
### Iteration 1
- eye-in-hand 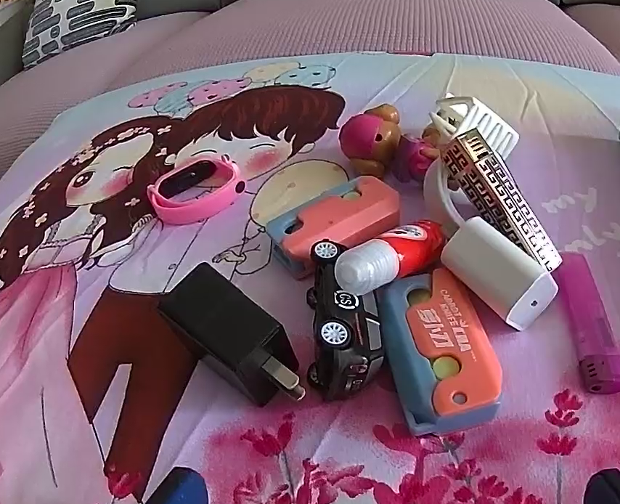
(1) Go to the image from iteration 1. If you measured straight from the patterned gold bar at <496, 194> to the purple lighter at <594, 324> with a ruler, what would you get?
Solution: 7.6 cm

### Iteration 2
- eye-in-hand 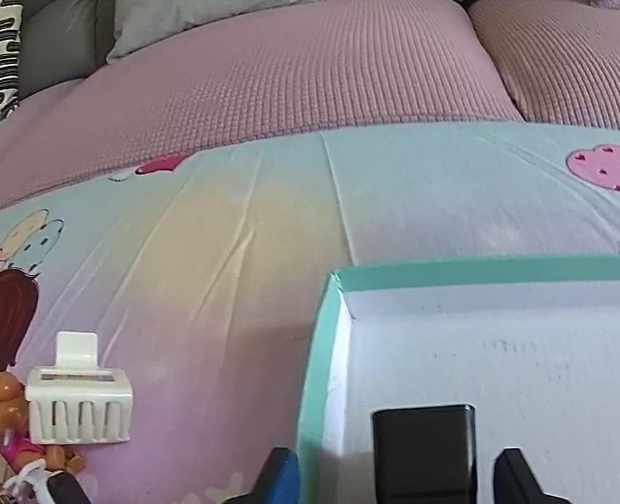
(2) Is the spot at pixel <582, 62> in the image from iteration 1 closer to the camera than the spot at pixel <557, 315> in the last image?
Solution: no
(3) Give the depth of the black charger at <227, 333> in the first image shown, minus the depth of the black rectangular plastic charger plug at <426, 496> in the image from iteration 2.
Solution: 6.5 cm
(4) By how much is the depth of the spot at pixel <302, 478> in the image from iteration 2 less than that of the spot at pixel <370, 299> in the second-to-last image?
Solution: 5.9 cm
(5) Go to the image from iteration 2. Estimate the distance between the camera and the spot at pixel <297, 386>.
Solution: 18.2 cm
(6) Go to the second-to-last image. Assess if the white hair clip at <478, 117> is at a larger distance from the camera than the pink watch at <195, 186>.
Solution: no
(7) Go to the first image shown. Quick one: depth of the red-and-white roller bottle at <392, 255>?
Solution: 18.0 cm
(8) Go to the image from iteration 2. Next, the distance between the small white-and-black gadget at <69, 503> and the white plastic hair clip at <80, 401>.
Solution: 4.4 cm
